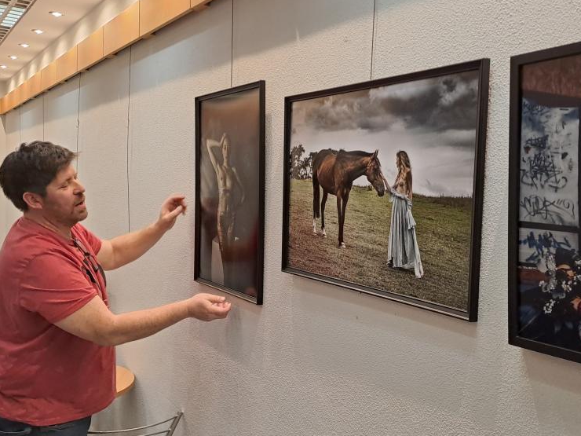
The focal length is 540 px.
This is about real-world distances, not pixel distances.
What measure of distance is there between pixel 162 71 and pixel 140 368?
5.56 feet

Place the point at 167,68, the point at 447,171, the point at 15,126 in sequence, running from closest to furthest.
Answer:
the point at 447,171
the point at 167,68
the point at 15,126

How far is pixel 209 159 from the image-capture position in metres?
2.40

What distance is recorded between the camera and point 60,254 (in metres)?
1.81

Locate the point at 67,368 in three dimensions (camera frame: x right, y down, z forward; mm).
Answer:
(-768, 516, 1895)

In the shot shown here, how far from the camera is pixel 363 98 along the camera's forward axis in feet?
5.14

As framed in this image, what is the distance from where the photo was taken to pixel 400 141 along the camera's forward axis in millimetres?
1442

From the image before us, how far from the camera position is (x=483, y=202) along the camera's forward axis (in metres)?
1.24

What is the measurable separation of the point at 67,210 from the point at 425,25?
1328mm

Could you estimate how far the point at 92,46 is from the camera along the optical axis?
3.75 meters

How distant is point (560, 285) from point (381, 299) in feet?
1.83

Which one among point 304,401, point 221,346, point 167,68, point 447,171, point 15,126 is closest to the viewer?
point 447,171

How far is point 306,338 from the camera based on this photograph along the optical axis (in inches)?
72.8

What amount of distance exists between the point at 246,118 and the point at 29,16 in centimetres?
313

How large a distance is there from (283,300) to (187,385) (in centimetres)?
96

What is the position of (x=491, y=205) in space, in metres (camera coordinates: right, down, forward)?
(0.46, -0.03, 1.22)

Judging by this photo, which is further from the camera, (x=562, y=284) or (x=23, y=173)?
(x=23, y=173)

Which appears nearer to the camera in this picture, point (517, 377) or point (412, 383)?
point (517, 377)

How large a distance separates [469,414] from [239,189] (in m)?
1.25

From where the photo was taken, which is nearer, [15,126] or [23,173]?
[23,173]

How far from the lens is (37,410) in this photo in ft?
6.14

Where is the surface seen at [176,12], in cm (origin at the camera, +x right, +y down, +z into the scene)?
(-55, -98, 260)

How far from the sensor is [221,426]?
7.66ft
